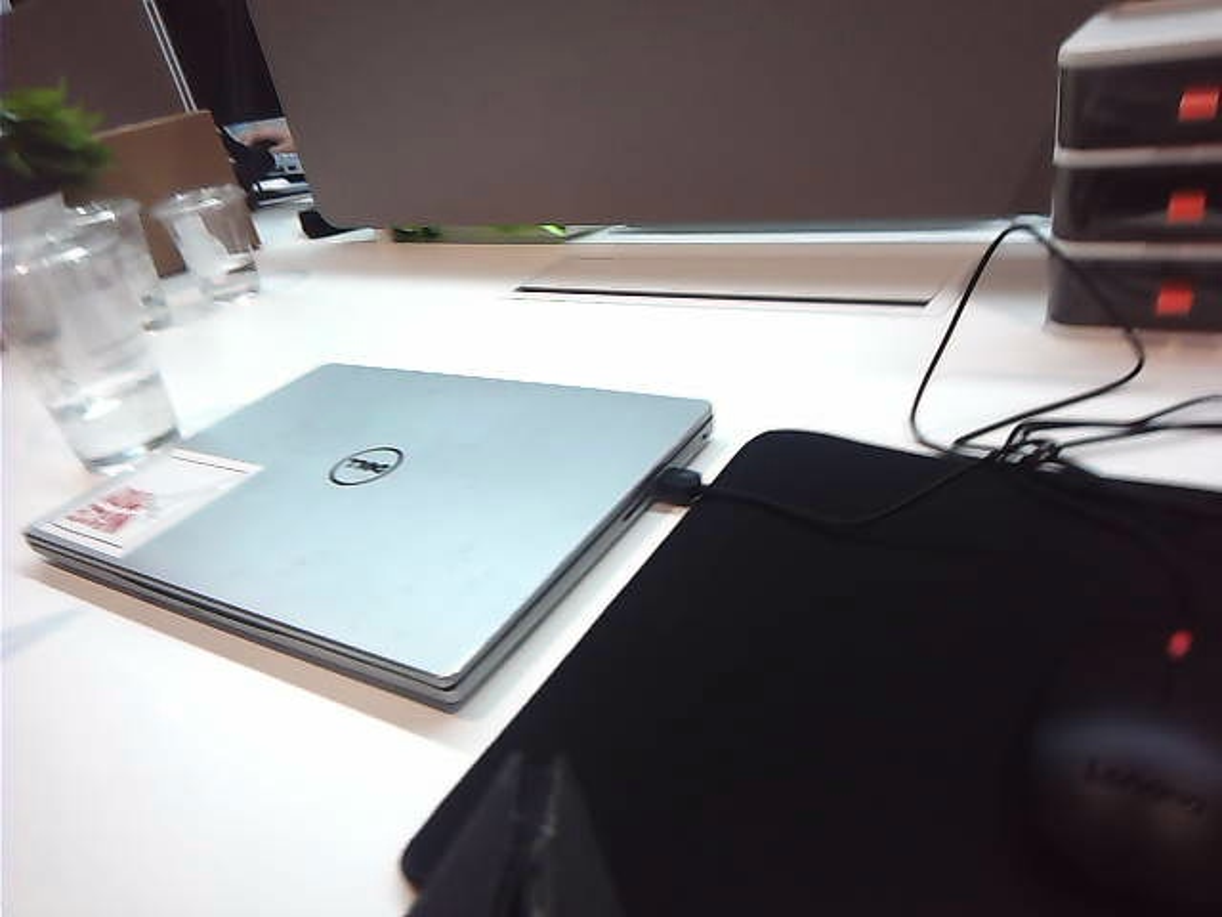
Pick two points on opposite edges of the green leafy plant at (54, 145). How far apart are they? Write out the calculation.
Physical span ≈ 10.3 cm
Opposite edges: (54, 88), (54, 188)
Apparent span = 188 - 88 = 100 px
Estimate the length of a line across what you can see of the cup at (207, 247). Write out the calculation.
Physical span ≈ 11.3 cm
Opposite edges: (195, 189), (218, 299)
Apparent span = sqrt((218 - 195)^2 + (299 - 189)^2) = 112 px
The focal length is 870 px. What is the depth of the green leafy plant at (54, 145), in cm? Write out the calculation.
Distance = focal length * physical span / apparent span = 870 * 10.3 / 100 = 89.6 cm
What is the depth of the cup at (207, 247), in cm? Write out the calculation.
Distance = focal length * physical span / apparent span = 870 * 11.3 / 112 = 87.8 cm
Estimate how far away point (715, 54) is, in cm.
70.7
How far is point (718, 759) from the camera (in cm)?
28.0
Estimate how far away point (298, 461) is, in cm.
50.1
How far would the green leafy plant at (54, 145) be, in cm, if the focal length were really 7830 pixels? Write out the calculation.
Distance = focal length * physical span / apparent span = 7830 * 10.3 / 100 = 806.5 cm
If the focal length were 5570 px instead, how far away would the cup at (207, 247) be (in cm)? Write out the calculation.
Distance = focal length * physical span / apparent span = 5570 * 11.3 / 112 = 562.0 cm
